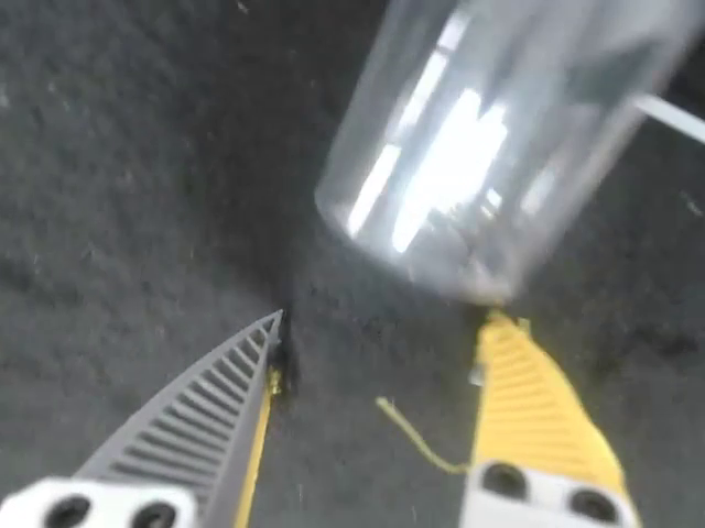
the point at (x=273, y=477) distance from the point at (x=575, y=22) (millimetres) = 144
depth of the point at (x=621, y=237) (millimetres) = 122
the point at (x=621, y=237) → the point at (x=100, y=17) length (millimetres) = 127
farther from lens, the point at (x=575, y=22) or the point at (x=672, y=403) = point at (x=672, y=403)
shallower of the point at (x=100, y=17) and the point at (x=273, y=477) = point at (x=100, y=17)
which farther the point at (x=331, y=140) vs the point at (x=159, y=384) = point at (x=159, y=384)
